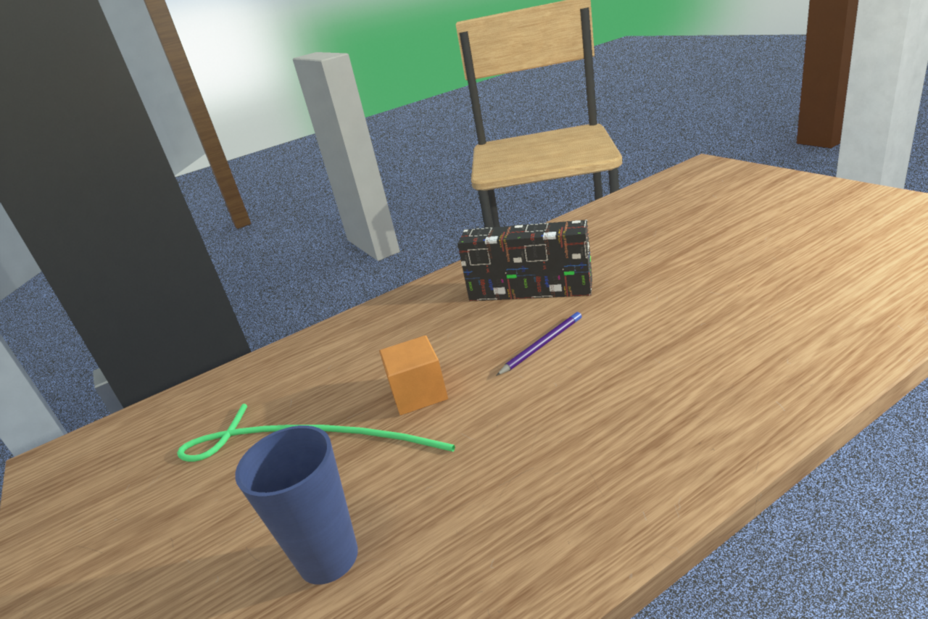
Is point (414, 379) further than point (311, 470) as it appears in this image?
Yes

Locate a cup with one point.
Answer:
[303,506]

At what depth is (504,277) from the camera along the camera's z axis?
783 millimetres

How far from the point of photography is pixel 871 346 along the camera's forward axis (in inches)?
23.33

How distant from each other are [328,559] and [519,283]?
1.409 feet

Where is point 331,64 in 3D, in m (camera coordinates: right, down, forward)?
(-0.473, -0.875, 2.171)

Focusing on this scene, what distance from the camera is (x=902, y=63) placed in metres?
1.81

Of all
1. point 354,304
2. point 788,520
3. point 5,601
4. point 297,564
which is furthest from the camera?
point 354,304

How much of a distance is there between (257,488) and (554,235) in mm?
447

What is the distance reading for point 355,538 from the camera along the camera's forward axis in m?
0.50

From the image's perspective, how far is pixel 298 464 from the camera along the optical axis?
18.94 inches

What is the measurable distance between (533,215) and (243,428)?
2.15m

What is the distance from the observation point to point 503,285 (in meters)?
0.79

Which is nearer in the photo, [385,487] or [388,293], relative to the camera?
[385,487]

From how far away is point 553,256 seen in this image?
2.469 ft

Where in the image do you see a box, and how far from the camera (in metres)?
(527, 261), 0.764 metres

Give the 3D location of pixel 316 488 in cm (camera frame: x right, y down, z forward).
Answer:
(-10.3, 12.5, 42.4)

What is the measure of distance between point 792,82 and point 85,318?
154.79 inches

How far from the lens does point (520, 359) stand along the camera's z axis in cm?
67.0
